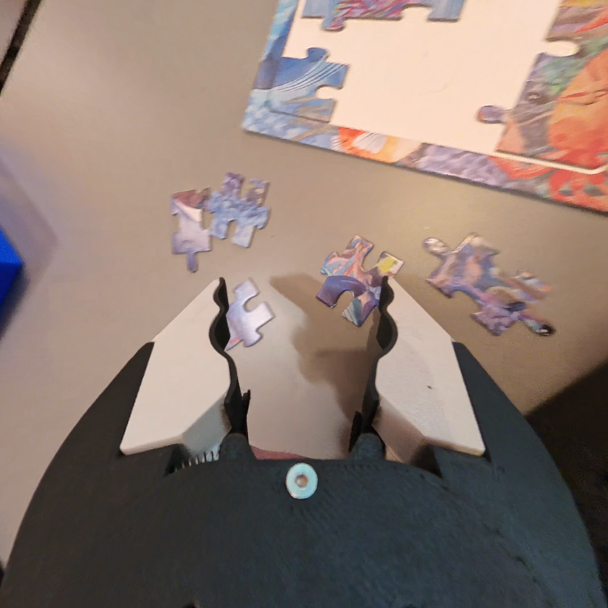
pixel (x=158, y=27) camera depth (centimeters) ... 20
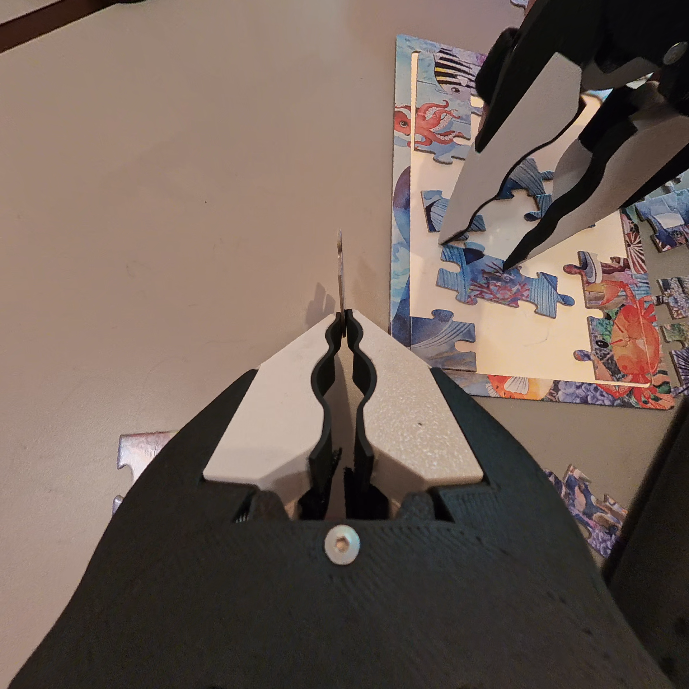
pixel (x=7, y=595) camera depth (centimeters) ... 13
